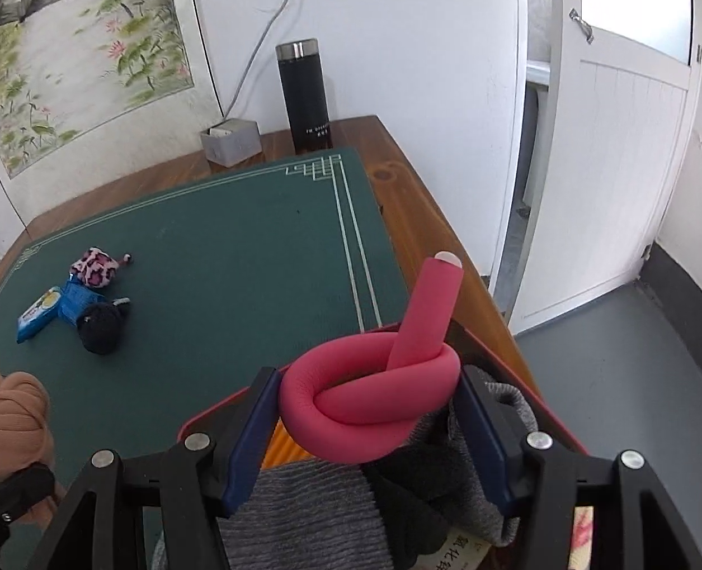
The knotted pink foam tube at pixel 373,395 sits 10 centimetres from the camera.
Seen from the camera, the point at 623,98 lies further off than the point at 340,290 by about 27 centimetres.
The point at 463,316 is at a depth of 27 centimetres.
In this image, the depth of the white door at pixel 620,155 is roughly 69 centimetres.
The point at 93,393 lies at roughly 24 centimetres from the camera.
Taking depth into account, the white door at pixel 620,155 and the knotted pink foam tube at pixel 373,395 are 103 centimetres apart.
